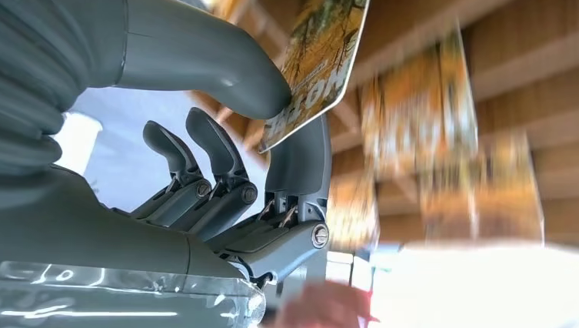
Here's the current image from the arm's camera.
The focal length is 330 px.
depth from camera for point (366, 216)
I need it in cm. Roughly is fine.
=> 22
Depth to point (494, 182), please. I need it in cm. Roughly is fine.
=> 15
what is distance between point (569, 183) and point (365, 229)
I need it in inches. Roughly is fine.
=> 4
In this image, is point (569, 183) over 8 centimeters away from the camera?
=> yes
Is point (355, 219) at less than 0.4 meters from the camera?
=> yes
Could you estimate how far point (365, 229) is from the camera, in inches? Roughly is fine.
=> 9
